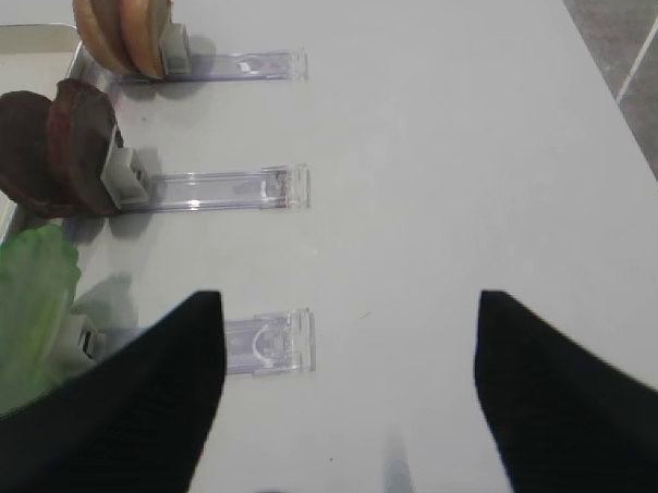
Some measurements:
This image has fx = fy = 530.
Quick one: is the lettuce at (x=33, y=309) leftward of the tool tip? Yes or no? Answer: Yes
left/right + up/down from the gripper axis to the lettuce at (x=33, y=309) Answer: Left: 163 millimeters, then down: 79 millimeters
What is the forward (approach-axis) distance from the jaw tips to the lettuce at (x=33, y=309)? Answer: Roughly 135 millimeters
